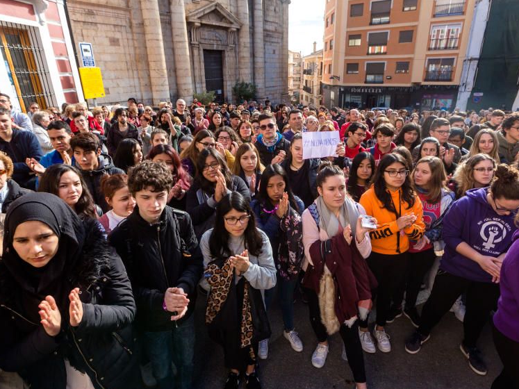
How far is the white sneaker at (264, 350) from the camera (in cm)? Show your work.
Edges: (263, 339), (263, 359)
Real span across the view ≈ 21.2 cm
Apparent span = 359 - 339 = 20 px
Focal length ≈ 290 px
Distance from the camera = focal length · real span / apparent span = 290 · 21.2 / 20 = 307.4 cm
